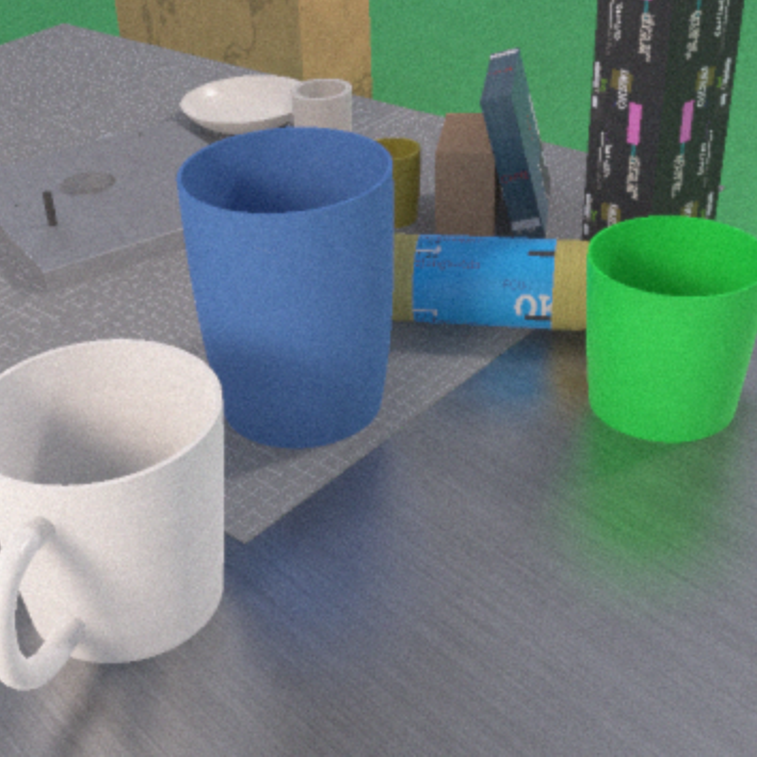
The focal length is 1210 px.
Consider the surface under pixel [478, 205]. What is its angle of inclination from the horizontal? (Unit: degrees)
90
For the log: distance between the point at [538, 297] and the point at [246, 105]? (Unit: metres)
0.375
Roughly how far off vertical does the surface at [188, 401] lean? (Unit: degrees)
5
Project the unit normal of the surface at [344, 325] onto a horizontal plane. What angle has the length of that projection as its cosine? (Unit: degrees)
3
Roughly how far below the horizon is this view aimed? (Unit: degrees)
33
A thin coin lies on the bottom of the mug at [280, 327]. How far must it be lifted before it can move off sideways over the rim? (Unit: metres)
0.110
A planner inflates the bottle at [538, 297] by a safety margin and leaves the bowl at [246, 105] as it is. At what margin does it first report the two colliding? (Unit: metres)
0.227
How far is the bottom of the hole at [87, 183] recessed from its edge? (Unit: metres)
0.011
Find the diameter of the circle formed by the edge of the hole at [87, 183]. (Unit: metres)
0.036
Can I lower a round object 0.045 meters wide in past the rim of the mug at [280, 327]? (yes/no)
Yes.
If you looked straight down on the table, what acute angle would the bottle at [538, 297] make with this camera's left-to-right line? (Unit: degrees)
9
